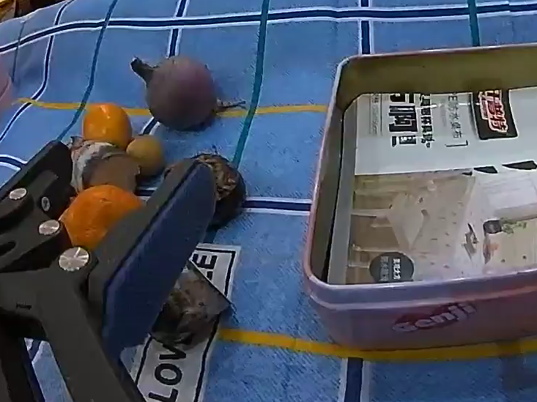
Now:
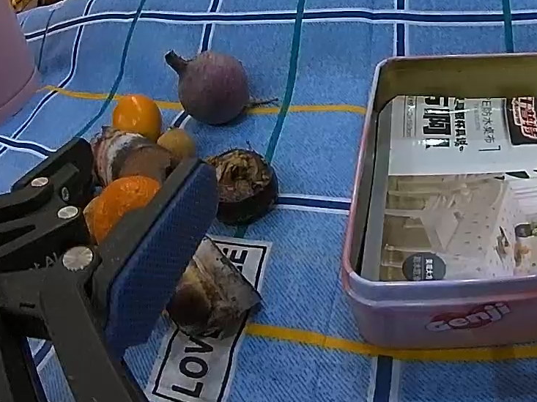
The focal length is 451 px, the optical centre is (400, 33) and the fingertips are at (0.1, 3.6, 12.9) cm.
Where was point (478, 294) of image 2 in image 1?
[446, 294]
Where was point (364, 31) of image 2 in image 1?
[329, 30]
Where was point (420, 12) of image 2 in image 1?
[384, 9]
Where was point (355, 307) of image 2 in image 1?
[320, 310]
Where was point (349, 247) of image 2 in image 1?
[310, 249]
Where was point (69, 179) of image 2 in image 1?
[49, 188]
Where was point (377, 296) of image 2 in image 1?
[341, 299]
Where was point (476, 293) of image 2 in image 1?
[443, 292]
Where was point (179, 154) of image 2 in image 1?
[147, 161]
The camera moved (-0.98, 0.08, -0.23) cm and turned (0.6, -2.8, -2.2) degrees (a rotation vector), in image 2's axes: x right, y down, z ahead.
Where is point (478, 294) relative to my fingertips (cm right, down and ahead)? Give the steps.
In image 1: (446, 294)
Lens distortion: too large to triangulate
Depth by eye ≈ 12.7 cm
Right of the camera ≈ 2.5 cm
Down from the camera ≈ 8.5 cm
Offset = (right, down, depth) - fingertips = (2.5, 8.5, 12.7) - (0.1, 3.6, 12.9) = (2.4, 4.9, -0.2) cm
If I closed now, would that point be between the fingertips? no
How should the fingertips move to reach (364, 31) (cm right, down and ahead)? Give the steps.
In image 1: (329, 30)
Lens distortion: too large to triangulate
Depth by eye ≈ 33.1 cm
Right of the camera = (x - centre x) × depth / focal length = (364 - 400) × 33.1 / 451 = -2.6 cm
Down from the camera = (y - centre y) × depth / focal length = (31 - 33) × 33.1 / 451 = -0.1 cm
Offset = (right, down, depth) - fingertips = (-2.6, -0.1, 33.1) - (0.1, 3.6, 12.9) = (-2.7, -3.7, 20.2) cm
If I closed now, would that point be between the fingertips? no
